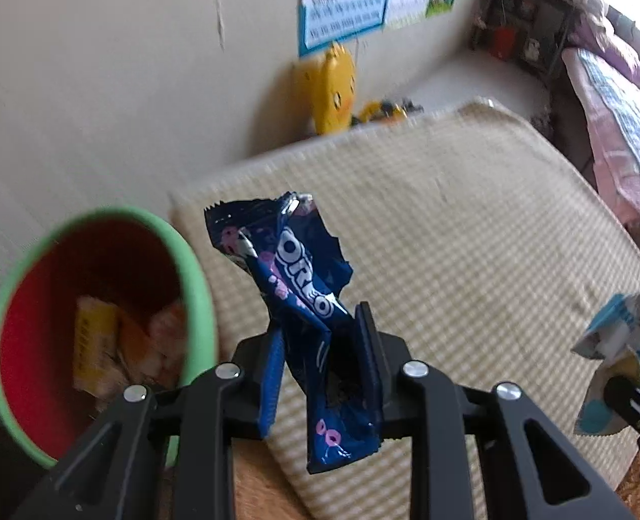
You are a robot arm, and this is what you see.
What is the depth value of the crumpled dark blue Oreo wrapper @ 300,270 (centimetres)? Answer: The crumpled dark blue Oreo wrapper @ 300,270 sits about 11.1 centimetres away.
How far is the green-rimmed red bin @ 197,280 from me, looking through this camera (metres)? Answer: About 0.204 metres from the camera.
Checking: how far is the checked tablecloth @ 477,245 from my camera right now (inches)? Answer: 10.7 inches, roughly.
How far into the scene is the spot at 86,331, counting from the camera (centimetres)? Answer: 28.0 centimetres.
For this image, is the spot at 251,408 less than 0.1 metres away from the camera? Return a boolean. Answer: True
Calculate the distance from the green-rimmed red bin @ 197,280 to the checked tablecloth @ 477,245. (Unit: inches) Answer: Approximately 9.8 inches.
